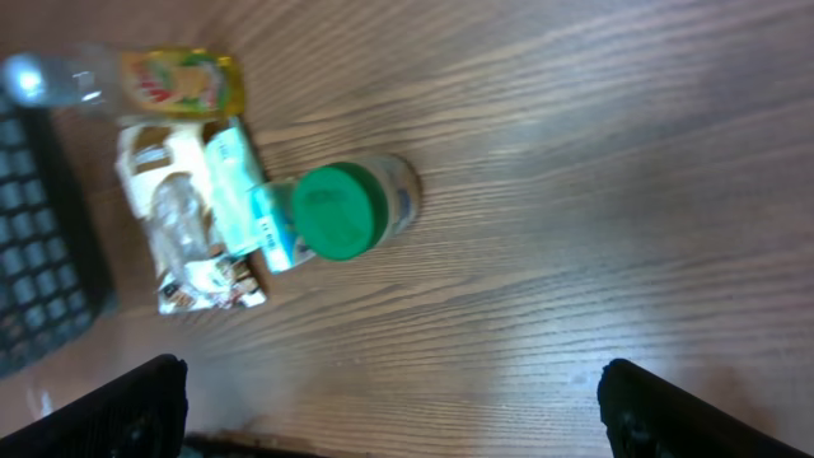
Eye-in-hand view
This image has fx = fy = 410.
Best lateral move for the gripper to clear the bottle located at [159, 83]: right.
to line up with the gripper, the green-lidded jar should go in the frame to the right.
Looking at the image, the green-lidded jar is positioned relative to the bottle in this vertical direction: down.
